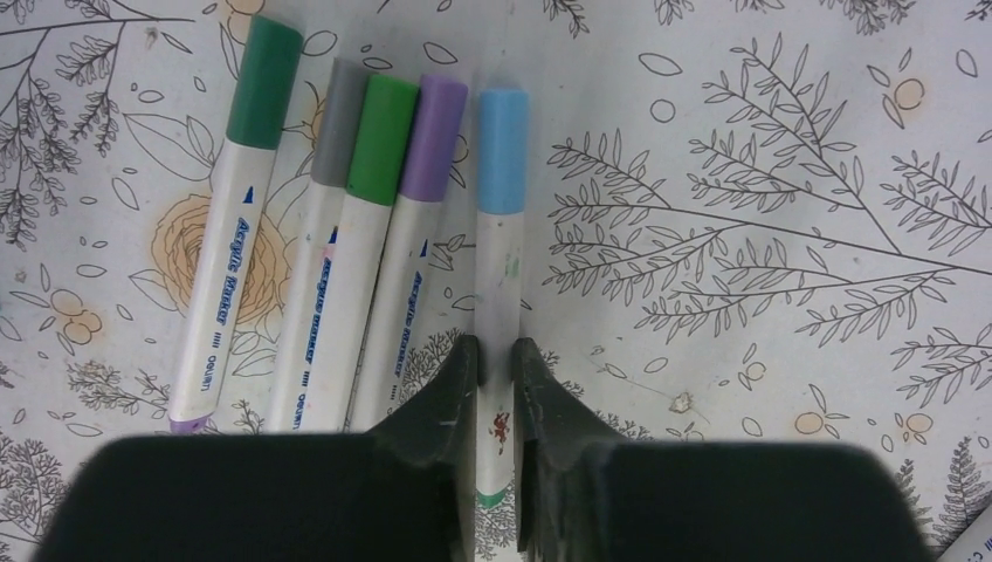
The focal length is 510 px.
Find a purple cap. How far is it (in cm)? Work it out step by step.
Position in the image: (442, 90)
Opposite edges: (421, 200), (446, 77)
Size in pixels = sqrt((446 - 421)^2 + (200 - 77)^2) = 126 px
Real size: about 3.0 cm
Depth = focal length * real size / size in pixels = 510 * 3.0 / 126 = 12.1 cm
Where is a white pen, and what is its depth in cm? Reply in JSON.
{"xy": [242, 175], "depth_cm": 13.0}
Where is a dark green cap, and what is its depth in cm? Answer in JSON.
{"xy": [274, 46], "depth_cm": 12.3}
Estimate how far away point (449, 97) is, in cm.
12.4
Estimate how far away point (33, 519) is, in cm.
17.8
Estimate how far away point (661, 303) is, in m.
0.15
